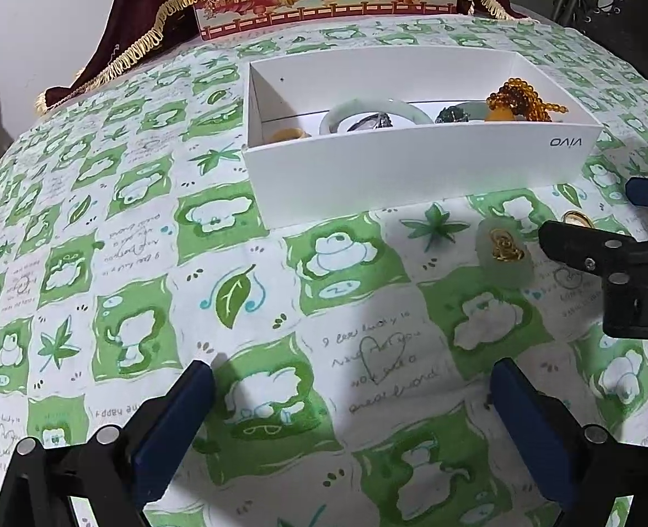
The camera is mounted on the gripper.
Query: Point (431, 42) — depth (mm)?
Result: 292 mm.
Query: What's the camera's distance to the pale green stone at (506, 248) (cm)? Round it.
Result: 14 cm.
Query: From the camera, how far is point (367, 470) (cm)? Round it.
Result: 9 cm.
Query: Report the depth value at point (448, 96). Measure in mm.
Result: 204 mm.
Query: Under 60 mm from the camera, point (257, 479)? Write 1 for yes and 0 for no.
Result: 0
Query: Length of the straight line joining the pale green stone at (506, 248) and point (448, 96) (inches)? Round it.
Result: 5 in.
